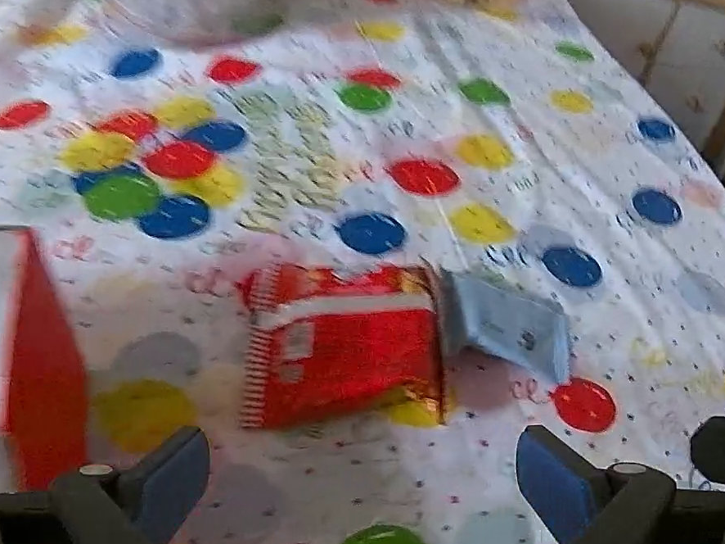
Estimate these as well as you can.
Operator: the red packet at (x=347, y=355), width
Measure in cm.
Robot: 6.8
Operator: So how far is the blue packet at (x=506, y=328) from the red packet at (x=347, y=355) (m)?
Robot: 0.090
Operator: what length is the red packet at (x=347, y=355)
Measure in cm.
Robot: 9.5
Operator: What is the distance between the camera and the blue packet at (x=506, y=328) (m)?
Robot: 0.314
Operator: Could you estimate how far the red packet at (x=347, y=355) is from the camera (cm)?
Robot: 27.8
